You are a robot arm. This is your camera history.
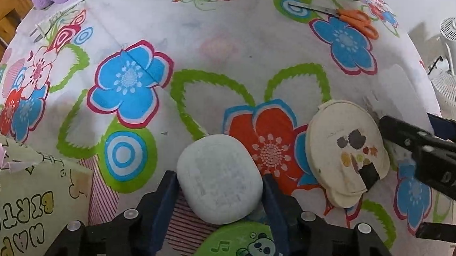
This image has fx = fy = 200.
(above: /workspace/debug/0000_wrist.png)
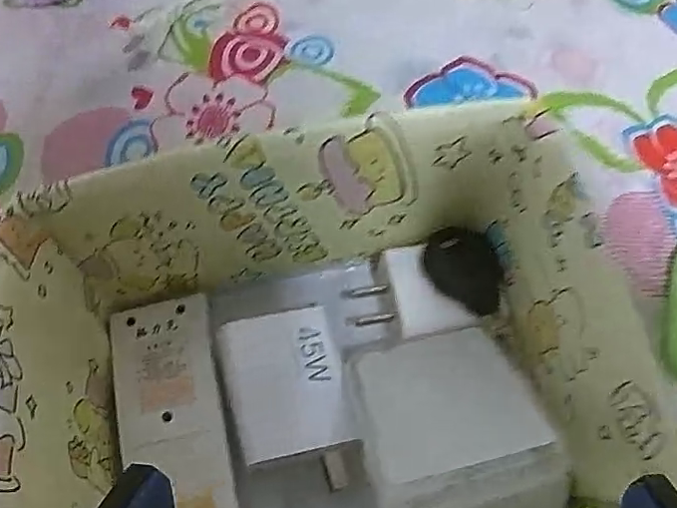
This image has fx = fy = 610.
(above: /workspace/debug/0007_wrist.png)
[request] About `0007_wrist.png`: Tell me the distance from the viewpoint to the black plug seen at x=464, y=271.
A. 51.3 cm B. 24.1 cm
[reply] B. 24.1 cm
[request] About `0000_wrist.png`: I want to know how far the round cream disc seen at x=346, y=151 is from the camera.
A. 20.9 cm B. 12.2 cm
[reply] B. 12.2 cm
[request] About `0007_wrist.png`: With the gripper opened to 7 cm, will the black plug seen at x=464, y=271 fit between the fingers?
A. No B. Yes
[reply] B. Yes
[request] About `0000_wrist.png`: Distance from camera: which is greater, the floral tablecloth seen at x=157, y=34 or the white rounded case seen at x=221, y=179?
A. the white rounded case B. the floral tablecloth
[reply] B. the floral tablecloth
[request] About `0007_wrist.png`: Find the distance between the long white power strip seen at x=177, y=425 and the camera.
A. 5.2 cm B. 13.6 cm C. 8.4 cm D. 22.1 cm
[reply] D. 22.1 cm
